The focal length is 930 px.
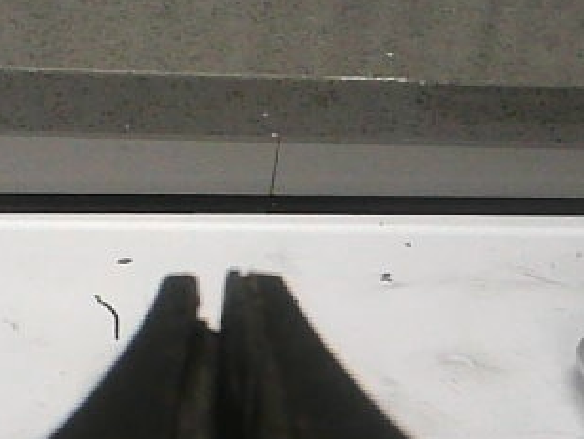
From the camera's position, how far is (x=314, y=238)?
55.5cm

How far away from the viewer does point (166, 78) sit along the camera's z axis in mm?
502

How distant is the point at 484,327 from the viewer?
508 mm

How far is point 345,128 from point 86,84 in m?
0.149

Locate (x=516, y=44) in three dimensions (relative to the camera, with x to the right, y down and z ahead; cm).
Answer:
(13.8, -10.8, 57.9)

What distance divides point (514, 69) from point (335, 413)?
0.491 m

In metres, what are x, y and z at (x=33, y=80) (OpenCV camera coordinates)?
(-0.139, -0.074, 0.491)

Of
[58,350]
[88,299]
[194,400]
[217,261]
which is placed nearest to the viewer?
[194,400]

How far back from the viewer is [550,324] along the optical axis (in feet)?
1.691

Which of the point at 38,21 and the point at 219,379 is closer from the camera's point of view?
the point at 219,379

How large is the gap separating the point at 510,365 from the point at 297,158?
0.164 metres

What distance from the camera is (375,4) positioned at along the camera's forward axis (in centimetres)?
61.1

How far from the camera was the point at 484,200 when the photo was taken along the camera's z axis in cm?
59.2

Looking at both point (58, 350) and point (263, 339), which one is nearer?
point (263, 339)

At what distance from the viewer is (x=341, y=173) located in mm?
563

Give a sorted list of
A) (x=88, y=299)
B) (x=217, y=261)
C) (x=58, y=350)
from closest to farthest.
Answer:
(x=58, y=350) → (x=88, y=299) → (x=217, y=261)

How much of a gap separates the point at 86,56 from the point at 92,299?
134 mm

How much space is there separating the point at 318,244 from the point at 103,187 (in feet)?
0.430

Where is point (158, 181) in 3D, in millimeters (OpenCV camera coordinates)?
(-79, -22, 549)

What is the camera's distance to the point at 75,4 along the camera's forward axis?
1.842ft

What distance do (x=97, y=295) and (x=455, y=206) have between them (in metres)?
0.231

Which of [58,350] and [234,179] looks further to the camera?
[234,179]

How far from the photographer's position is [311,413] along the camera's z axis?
8.7cm
